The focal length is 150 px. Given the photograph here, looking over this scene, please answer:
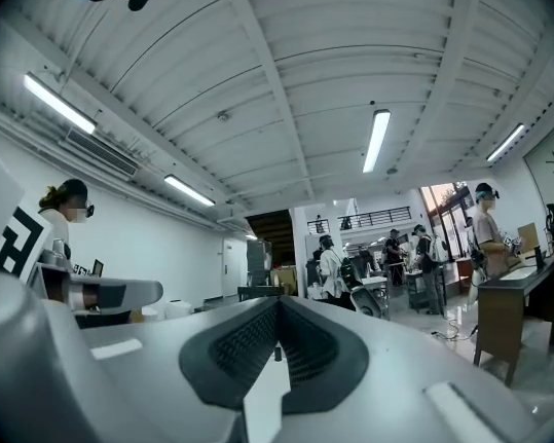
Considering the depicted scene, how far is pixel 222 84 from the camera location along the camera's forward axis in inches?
47.14

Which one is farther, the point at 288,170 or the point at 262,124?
the point at 288,170

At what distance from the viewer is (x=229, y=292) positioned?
4.71 meters

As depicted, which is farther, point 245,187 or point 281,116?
point 245,187

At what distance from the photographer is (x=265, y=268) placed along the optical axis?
364.7 centimetres

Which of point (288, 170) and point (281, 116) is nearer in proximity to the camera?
point (281, 116)

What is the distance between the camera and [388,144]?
1.99m

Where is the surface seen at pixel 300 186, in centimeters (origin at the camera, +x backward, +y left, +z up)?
(-321.9, -50.0, 74.3)

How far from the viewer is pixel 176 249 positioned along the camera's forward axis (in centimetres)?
338.3

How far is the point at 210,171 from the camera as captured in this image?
2.52 meters

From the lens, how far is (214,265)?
449.9 centimetres

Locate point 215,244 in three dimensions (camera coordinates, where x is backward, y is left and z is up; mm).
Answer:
(-4700, 1946, -714)

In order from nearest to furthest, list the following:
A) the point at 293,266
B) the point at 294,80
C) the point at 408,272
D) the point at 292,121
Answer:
the point at 294,80, the point at 292,121, the point at 408,272, the point at 293,266

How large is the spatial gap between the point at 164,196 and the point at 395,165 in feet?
16.34

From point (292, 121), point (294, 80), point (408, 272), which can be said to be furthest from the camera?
point (408, 272)

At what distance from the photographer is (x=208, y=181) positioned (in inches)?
99.85

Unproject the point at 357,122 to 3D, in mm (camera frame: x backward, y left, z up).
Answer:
(-1672, -1035, 1285)

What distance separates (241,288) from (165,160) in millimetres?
2670

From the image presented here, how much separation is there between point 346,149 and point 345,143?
14.2 cm

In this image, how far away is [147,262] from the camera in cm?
263.9

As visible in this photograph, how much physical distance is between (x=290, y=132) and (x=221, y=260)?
14.384 feet

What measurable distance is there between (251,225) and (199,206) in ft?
4.96

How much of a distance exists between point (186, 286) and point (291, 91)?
437.5cm
